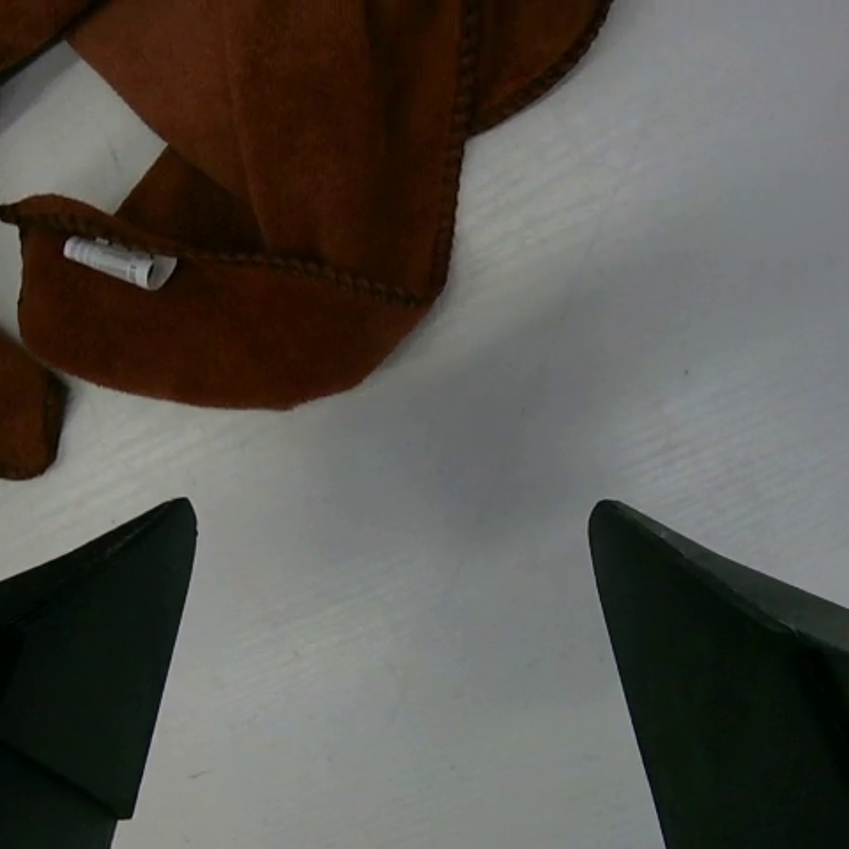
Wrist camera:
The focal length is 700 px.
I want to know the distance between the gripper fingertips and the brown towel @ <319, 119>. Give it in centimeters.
10.7 centimetres
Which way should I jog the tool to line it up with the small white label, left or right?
left
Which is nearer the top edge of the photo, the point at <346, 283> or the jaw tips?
the point at <346, 283>
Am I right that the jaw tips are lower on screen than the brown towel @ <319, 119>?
yes
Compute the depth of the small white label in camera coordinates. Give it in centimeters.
18.5 centimetres
